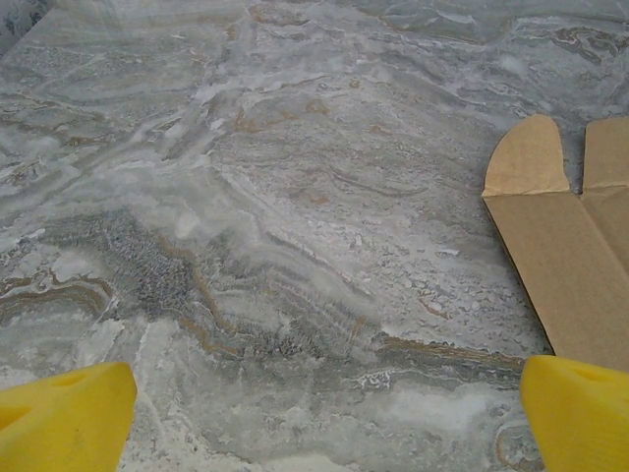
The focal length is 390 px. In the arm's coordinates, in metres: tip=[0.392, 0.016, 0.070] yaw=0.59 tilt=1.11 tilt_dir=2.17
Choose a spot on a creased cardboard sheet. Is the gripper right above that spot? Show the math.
Creased cardboard sheet: at (566, 240)
Where the gripper would land: (325, 429)
Error right in the picture ≈ 0.112 m
Error up in the picture ≈ 0.080 m
Picture right, in the arm's axes = (cos(yaw), sin(yaw)) = (cos(0.59), sin(0.59)) = (0.831, 0.556)
Picture up, in the arm's axes = (-sin(yaw), cos(yaw)) = (-0.556, 0.831)
Move = error right * picture right + error up * picture up = 0.112 * (0.831, 0.556) + 0.080 * (-0.556, 0.831) = (0.049, 0.129) m
New position = tip + move = (0.392, 0.016) + (0.049, 0.129) = (0.441, 0.145) m
Distance to move = sqrt(0.049^2 + 0.129^2) = 0.138 m
Lined up (within 0.02 m)? 0.138 >= 0.02, so no
